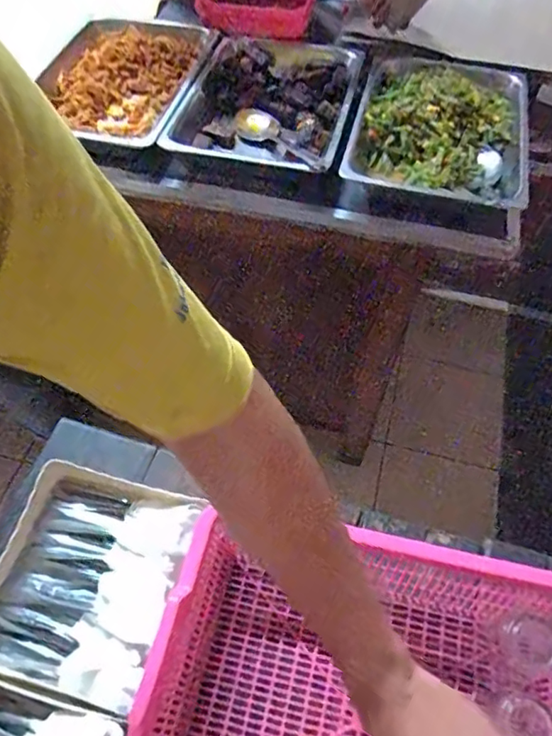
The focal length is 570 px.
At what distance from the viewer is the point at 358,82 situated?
99.4 centimetres

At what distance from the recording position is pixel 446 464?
1.36 metres

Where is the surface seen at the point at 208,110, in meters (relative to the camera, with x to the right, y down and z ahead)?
(-0.116, -0.445, 0.978)

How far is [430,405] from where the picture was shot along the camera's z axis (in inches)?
52.72

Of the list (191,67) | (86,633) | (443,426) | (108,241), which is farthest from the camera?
(443,426)

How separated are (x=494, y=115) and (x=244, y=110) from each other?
40.6 cm

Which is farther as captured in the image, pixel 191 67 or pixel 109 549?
pixel 191 67

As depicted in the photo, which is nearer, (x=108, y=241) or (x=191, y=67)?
(x=108, y=241)

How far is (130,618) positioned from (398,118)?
80.1cm

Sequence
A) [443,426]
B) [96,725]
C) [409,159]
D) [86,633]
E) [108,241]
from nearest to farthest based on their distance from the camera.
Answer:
1. [108,241]
2. [96,725]
3. [86,633]
4. [409,159]
5. [443,426]

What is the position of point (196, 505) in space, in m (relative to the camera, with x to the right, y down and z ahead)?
(-0.087, 0.152, 0.625)

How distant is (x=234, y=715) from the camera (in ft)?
1.77

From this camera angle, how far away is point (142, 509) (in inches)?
25.17

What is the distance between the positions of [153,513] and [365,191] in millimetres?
528

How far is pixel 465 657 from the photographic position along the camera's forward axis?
0.58 m

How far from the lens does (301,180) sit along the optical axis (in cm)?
82.9

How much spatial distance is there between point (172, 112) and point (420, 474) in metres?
0.96

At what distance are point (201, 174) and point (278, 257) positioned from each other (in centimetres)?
17.4

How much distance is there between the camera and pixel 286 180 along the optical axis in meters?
0.84

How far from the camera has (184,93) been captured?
931mm

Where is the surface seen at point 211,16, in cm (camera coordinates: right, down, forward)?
(-12.0, -66.0, 106.2)

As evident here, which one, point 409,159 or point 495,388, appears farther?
point 495,388

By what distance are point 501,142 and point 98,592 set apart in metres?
0.85
